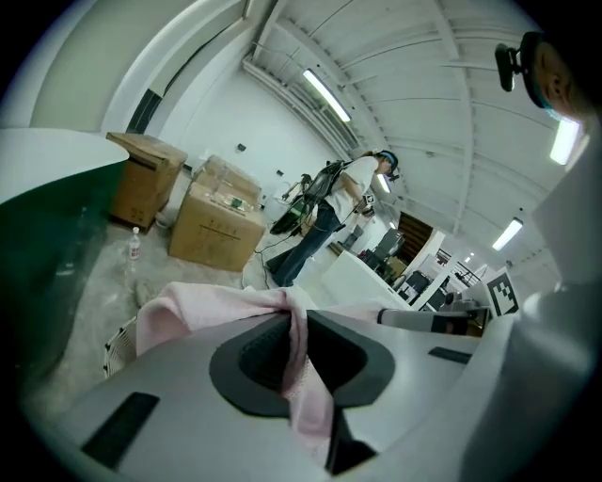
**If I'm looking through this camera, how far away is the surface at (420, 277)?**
roughly 291 cm

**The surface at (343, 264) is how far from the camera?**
roughly 192 cm

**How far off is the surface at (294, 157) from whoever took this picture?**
roughly 330 cm

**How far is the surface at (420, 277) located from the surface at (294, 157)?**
roughly 445 cm

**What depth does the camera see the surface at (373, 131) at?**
roughly 208 cm

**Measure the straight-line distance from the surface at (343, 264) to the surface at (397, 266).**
roughly 266 cm

